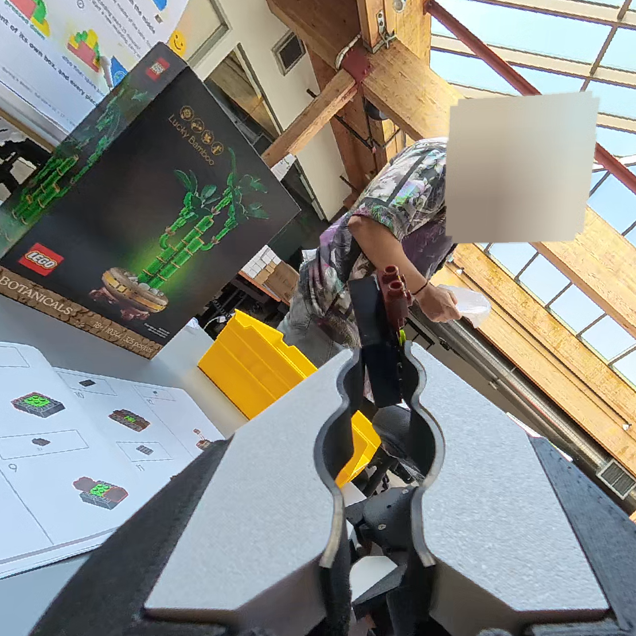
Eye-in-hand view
From where the camera sits, does pixel <394, 532> lie nearer than pixel <278, 225>?
yes
From where the camera sits, does pixel <24, 418> lie nearer than pixel <254, 595>?
no
From where the camera sits, does pixel <205, 483> lie nearer than pixel <47, 619>?
no
How far from the camera would you say pixel <190, 101> is (inches)? Use a full sentence.
Pixel <190, 101> has a depth from the camera of 18.3 inches.
